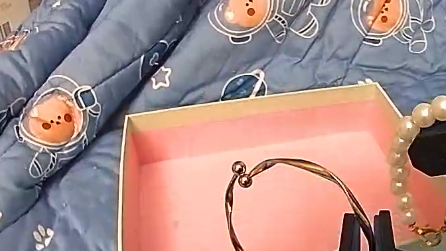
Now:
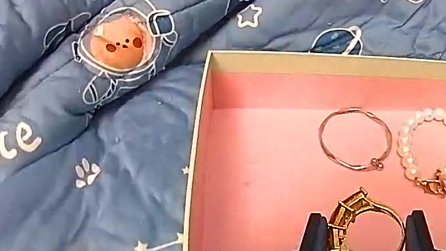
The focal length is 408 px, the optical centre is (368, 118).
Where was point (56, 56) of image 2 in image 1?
[2, 139]
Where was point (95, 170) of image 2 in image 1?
[49, 233]
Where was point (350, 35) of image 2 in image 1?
[254, 78]
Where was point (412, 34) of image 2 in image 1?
[311, 67]
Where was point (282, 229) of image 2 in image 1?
out of view
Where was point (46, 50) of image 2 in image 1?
out of view
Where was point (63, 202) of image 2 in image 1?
out of view
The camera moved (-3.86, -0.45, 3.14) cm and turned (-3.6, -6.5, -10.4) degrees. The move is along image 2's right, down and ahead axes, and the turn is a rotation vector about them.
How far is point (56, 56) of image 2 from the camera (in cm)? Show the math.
Same point in image 1: (2, 139)
Lens distortion: too large to triangulate
Depth by eye ≈ 20.1 cm
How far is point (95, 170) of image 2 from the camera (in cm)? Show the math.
Same point in image 1: (49, 233)
Lens distortion: too large to triangulate
Depth by eye ≈ 19.9 cm
